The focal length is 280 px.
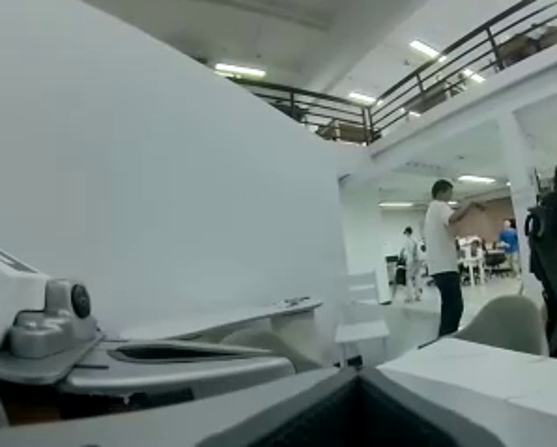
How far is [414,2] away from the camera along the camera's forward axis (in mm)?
3686

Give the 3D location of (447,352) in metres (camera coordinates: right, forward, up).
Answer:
(0.428, 0.612, -0.347)

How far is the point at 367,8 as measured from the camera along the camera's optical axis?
173.88 inches

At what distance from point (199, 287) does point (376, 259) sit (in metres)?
4.397

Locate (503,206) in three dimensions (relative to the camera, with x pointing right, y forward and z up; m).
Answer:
(4.913, 4.958, 0.409)

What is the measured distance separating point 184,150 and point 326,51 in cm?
550.7

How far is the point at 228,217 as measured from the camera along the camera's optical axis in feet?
6.545

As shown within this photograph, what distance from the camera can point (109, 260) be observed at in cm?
158.5

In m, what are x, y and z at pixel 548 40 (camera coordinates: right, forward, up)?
(2.940, 1.964, 2.228)

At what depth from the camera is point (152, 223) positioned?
175.3 centimetres

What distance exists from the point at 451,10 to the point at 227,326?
6191 mm

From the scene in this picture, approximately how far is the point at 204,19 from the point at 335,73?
120.69 inches

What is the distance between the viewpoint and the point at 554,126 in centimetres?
250.0

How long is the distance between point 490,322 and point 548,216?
730 mm

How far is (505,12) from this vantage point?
223.0 cm

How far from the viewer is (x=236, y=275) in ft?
6.405

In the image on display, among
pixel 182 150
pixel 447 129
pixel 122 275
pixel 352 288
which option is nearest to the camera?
pixel 122 275

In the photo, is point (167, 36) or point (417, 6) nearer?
point (417, 6)

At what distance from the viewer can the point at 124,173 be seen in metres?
1.715

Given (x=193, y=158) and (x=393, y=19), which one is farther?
(x=393, y=19)

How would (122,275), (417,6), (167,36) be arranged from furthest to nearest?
1. (167,36)
2. (417,6)
3. (122,275)

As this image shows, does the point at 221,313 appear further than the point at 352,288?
No

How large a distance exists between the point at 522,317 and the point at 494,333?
12.9 cm
